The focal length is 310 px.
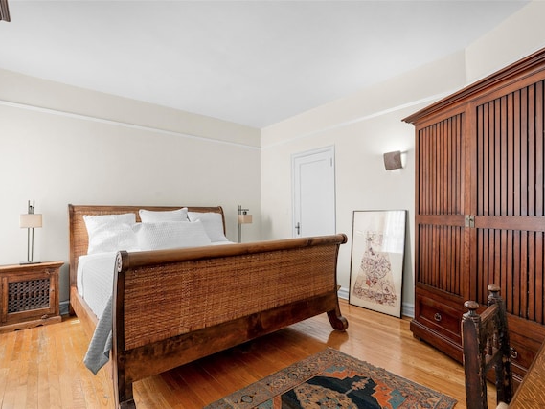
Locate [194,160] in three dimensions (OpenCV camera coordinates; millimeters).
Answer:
(-1163, -662, 4674)

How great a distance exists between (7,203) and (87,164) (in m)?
0.87

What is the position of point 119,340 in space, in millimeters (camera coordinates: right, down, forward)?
(-829, 737, 1694)

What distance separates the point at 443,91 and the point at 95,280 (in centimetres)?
359

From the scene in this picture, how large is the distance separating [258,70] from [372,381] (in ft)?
9.86

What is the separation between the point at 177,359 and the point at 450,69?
11.3ft

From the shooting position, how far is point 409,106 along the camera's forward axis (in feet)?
10.9

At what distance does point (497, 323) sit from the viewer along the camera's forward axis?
38.6 inches

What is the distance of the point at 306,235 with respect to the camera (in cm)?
467

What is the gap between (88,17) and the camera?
244 cm

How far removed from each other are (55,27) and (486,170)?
348 cm

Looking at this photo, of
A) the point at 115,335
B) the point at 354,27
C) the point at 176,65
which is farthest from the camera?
the point at 176,65

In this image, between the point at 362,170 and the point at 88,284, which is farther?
the point at 362,170

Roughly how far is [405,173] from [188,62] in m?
2.55

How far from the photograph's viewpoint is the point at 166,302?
6.08 feet

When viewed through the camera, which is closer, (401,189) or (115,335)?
(115,335)

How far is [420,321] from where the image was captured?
2.63m

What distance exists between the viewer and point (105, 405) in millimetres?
1819

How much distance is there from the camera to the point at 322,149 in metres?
4.37

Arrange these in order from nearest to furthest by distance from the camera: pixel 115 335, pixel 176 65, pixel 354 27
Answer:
pixel 115 335
pixel 354 27
pixel 176 65

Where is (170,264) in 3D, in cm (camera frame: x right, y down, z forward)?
(-60, 36, 184)

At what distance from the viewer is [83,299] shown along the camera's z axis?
2.84 metres

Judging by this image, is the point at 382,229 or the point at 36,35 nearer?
the point at 36,35
